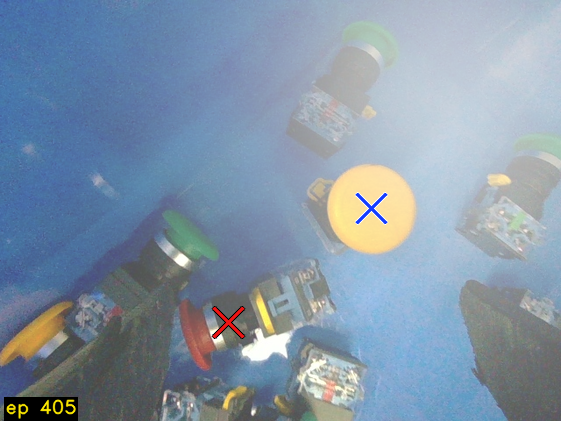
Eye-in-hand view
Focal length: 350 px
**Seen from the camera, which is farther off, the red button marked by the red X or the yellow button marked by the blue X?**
the red button

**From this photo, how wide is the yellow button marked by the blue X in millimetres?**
37mm

